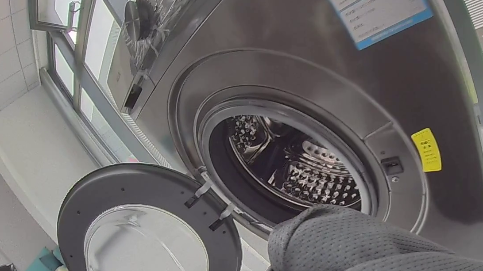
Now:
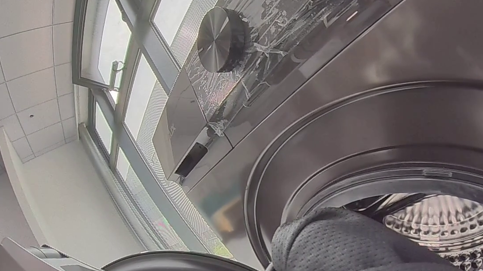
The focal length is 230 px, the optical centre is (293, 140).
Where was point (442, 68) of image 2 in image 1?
[246, 40]
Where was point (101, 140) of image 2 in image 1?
[63, 83]
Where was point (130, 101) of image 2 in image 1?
[89, 42]
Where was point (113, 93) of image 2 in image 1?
[71, 34]
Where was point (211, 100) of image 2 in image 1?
[138, 56]
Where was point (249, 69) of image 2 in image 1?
[154, 38]
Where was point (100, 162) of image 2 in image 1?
[64, 104]
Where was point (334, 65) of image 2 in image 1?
[195, 37]
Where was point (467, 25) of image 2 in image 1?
[254, 15]
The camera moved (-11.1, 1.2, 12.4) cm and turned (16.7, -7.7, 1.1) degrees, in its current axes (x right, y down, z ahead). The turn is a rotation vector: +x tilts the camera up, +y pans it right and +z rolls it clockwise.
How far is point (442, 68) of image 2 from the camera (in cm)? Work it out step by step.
Match in image 1: (246, 40)
Lens distortion: too large to triangulate
Depth by eye ≈ 12.4 cm
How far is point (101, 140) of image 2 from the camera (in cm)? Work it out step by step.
Match in image 1: (63, 83)
Lens distortion: too large to triangulate
Depth by eye ≈ 317.4 cm
